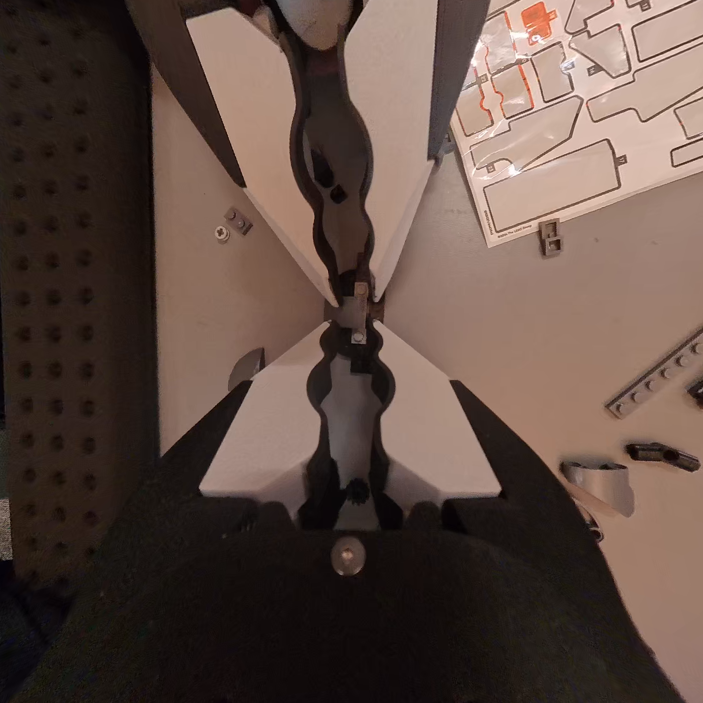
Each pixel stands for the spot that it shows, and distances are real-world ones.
The segment joining the point at (511, 382) and the point at (618, 512) has a length of 7.8 cm.
The point at (511, 382) sits 15.0 cm from the camera.
From the viewpoint of this photo, the point at (211, 265) is 17.9 cm away.
